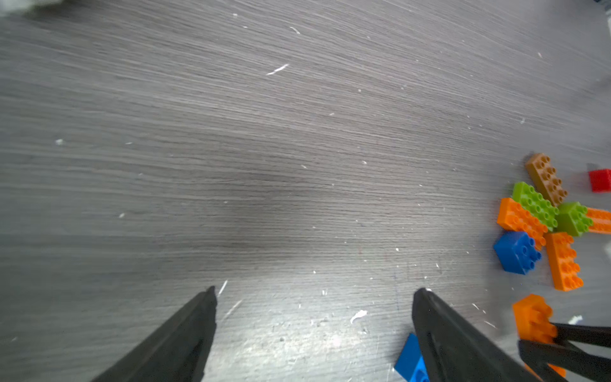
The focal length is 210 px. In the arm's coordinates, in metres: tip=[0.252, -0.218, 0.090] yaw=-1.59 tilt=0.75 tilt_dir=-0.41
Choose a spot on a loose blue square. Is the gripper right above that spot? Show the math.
Loose blue square: pixel (409, 359)
Going straight down, the gripper lands at: (275, 274)
Error right in the picture: about 0.113 m
Error up in the picture: about -0.069 m
Picture right, in the arm's axes = (cos(yaw), sin(yaw)) = (cos(-1.59), sin(-1.59)) = (-0.019, -1.000)
Picture up, in the arm's axes = (-sin(yaw), cos(yaw)) = (1.000, -0.019)
Move = error right * picture right + error up * picture up = 0.113 * (-0.019, -1.000) + (-0.069) * (1.000, -0.019) = (-0.071, -0.112) m
Target = tip + move = (0.252, -0.218) + (-0.071, -0.112) = (0.181, -0.330) m
Length of the move = sqrt((-0.071)^2 + (-0.112)^2) = 0.133 m
Lined up (within 0.02 m)? 0.133 >= 0.02, so no
